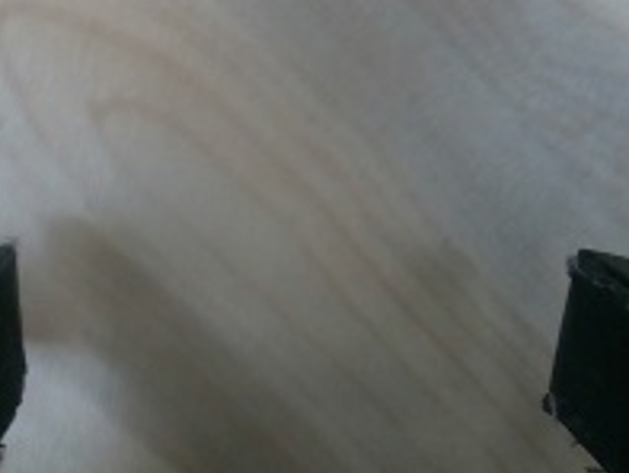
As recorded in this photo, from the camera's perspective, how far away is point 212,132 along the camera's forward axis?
11.1 centimetres

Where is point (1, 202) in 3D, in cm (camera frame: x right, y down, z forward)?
(-5.0, -0.5, 10.6)

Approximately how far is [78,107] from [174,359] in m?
0.04

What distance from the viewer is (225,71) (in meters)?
0.11

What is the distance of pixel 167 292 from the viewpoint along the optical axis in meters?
0.11

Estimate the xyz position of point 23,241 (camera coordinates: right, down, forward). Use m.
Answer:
(-0.047, 0.001, 0.107)

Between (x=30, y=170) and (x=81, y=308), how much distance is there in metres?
0.02

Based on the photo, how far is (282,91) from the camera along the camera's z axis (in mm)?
112

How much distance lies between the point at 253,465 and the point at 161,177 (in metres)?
0.05

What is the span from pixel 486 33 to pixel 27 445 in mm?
101

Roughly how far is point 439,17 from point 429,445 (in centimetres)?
7.1

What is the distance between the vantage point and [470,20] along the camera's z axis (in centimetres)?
11.6

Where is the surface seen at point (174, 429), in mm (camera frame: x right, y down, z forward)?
(-24, 33, 114)

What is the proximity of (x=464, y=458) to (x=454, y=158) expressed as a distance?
0.05 meters

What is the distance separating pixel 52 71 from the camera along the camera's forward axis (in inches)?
4.16

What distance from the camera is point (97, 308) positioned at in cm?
11.0

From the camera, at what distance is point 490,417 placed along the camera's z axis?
0.401ft

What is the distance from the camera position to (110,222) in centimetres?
10.9
